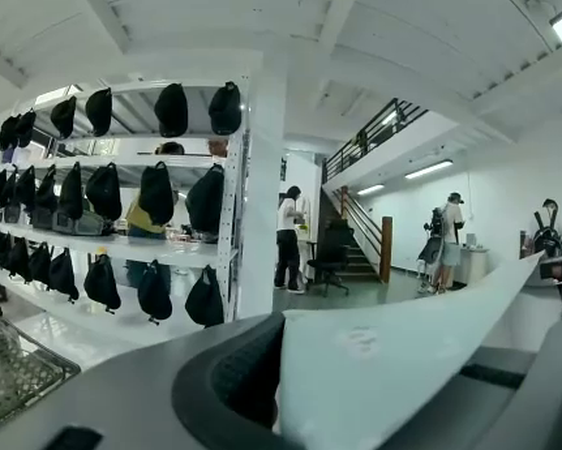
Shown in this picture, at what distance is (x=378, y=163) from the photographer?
3.879 meters

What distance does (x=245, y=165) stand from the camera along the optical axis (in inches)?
52.14

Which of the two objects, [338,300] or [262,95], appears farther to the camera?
[338,300]

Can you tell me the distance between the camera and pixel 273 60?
1.317 meters

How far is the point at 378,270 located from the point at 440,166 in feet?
7.446

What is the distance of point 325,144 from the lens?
24.903ft

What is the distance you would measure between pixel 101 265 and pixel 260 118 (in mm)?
1299

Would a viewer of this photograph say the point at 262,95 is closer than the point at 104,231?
No

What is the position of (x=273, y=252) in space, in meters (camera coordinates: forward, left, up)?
(1.313, 0.052, -0.185)

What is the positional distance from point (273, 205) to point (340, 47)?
159.7cm

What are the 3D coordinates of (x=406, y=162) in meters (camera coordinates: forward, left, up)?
(3.578, -2.594, 1.286)

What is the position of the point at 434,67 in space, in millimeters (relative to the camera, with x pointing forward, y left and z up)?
(1327, -1539, 1561)

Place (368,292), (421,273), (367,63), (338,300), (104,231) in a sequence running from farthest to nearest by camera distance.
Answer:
(421,273) > (368,292) > (338,300) > (367,63) > (104,231)

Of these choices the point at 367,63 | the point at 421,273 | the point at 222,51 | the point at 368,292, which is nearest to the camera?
the point at 222,51

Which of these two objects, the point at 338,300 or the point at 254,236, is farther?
the point at 338,300

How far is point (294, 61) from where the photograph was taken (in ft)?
4.537

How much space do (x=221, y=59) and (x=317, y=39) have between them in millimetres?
870

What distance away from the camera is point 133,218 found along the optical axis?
127.8 cm

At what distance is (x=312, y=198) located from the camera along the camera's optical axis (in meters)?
3.388

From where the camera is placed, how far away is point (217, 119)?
0.746m

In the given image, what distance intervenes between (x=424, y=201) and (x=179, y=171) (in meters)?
4.859

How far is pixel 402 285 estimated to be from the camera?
310.6cm

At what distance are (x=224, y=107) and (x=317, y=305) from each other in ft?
7.269
